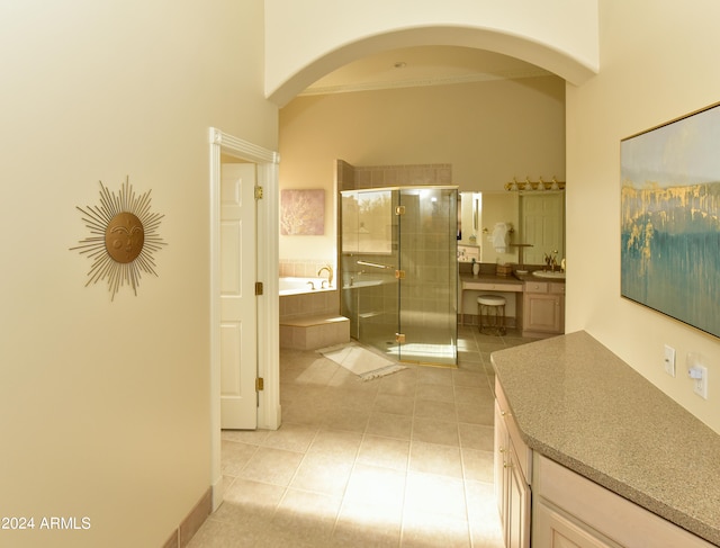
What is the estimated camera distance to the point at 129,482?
152 cm

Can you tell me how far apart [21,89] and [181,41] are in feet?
2.88

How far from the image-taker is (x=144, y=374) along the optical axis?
159 cm

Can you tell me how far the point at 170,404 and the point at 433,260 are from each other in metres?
3.46

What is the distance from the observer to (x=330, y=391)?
3.71 metres

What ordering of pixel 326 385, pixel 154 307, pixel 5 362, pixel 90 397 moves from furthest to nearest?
pixel 326 385 → pixel 154 307 → pixel 90 397 → pixel 5 362

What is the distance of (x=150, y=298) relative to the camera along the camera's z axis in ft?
5.35

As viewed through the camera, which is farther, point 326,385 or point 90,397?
point 326,385

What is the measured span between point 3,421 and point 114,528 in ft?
2.18

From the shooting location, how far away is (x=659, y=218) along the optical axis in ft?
5.10

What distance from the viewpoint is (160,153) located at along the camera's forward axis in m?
1.66

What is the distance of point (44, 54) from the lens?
1.14 m

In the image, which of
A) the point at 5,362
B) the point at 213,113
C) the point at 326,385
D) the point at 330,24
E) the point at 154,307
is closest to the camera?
the point at 5,362

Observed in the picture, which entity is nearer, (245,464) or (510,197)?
(245,464)

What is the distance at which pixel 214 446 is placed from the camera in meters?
2.15

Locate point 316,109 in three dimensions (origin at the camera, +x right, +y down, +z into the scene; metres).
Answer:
(-0.67, -2.54, 6.07)

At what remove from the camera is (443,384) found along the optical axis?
3.93 metres

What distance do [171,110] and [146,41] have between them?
264 mm

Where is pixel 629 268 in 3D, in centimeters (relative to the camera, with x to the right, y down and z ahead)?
(127, -3, 185)

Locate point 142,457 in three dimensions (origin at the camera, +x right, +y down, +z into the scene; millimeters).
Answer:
(-881, 742, 1591)

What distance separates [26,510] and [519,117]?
6.11 meters

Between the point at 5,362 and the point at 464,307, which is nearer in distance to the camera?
the point at 5,362

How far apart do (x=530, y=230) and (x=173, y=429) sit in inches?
207
